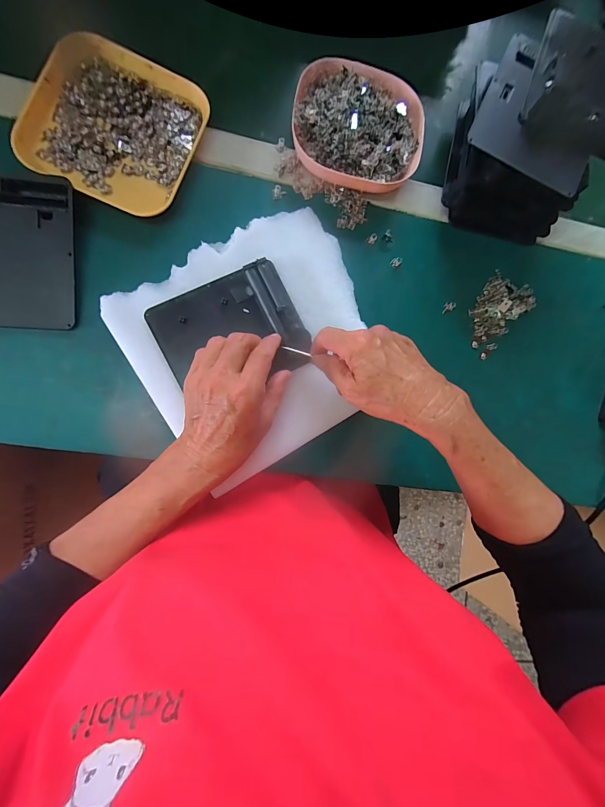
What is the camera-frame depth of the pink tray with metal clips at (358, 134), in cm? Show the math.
Edge pixels: (359, 62), (359, 193)
Real span parallel to the image plane ≈ 13.8 cm
Apparent span = 193 - 62 = 131 px
Focal length ≈ 320 px
Distance from the camera = focal length × real span / apparent span = 320 × 13.8 / 131 = 33.7 cm
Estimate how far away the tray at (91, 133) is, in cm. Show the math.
Edge pixels: (33, 86), (190, 164)
Real span parallel to the image plane ≈ 16.8 cm
Apparent span = √((190 - 33)² + (164 - 86)²) = 175 px
Distance from the camera = focal length × real span / apparent span = 320 × 16.8 / 175 = 30.7 cm
